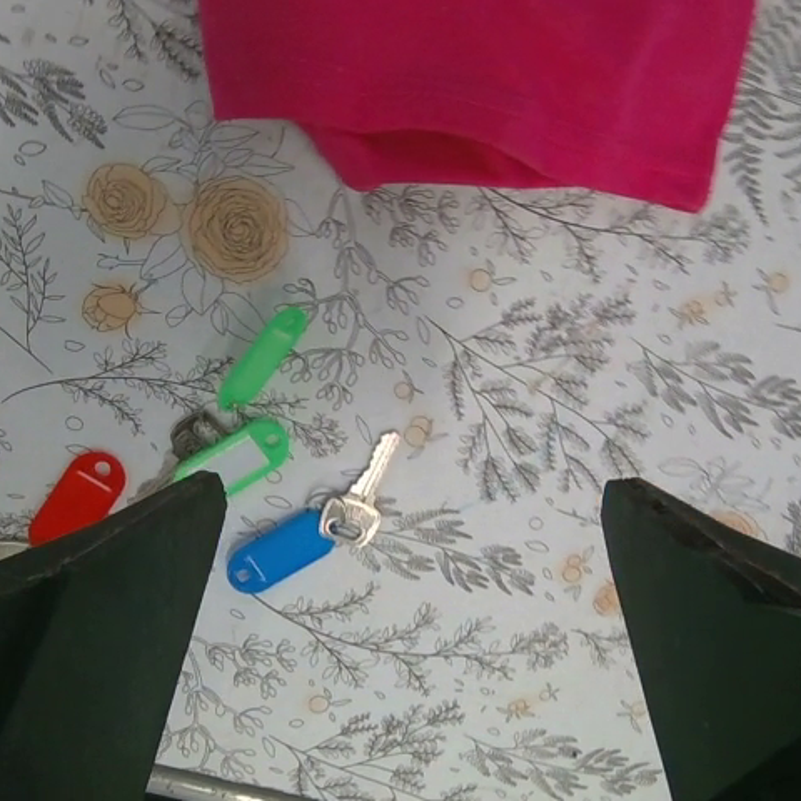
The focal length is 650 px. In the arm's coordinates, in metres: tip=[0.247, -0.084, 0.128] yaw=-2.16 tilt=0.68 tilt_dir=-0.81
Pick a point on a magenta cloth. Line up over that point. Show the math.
Magenta cloth: at (606, 95)
Spot straight below the gripper: (362, 392)
Gap right in the image ≈ 0.085 m
Gap up in the image ≈ 0.111 m
Image right, in the arm's axes = (cos(yaw), sin(yaw)) = (cos(-2.16), sin(-2.16)) = (-0.556, -0.831)
Image up, in the arm's axes = (-sin(yaw), cos(yaw)) = (0.831, -0.556)
Move = gap right * image right + gap up * image up = 0.085 * (-0.556, -0.831) + 0.111 * (0.831, -0.556) = (0.045, -0.132) m
New position = tip + move = (0.247, -0.084) + (0.045, -0.132) = (0.292, -0.216) m
Length of the move = sqrt(0.045^2 + (-0.132)^2) = 0.139 m
Already lined up (within 0.02 m)? 0.139 >= 0.02, so no
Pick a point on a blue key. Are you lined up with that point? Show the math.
Blue key: at (294, 546)
Spot straight below the gripper: (362, 392)
Gap right in the image ≈ -0.030 m
Gap up in the image ≈ -0.065 m
Image right, in the arm's axes = (cos(yaw), sin(yaw)) = (cos(-2.16), sin(-2.16)) = (-0.556, -0.831)
Image up, in the arm's axes = (-sin(yaw), cos(yaw)) = (0.831, -0.556)
Move = gap right * image right + gap up * image up = -0.030 * (-0.556, -0.831) + (-0.065) * (0.831, -0.556) = (-0.037, 0.061) m
New position = tip + move = (0.247, -0.084) + (-0.037, 0.061) = (0.210, -0.023) m
Length of the move = sqrt((-0.037)^2 + 0.061^2) = 0.071 m
Lined up (within 0.02 m)? 0.071 >= 0.02, so no
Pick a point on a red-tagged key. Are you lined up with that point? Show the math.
Red-tagged key: at (90, 484)
Spot straight below the gripper: (362, 392)
Gap right in the image ≈ -0.108 m
Gap up in the image ≈ -0.034 m
Image right, in the arm's axes = (cos(yaw), sin(yaw)) = (cos(-2.16), sin(-2.16)) = (-0.556, -0.831)
Image up, in the arm's axes = (-sin(yaw), cos(yaw)) = (0.831, -0.556)
Move = gap right * image right + gap up * image up = -0.108 * (-0.556, -0.831) + (-0.034) * (0.831, -0.556) = (0.032, 0.109) m
New position = tip + move = (0.247, -0.084) + (0.032, 0.109) = (0.279, 0.025) m
Length of the move = sqrt(0.032^2 + 0.109^2) = 0.114 m
Lined up (within 0.02 m)? 0.114 >= 0.02, so no
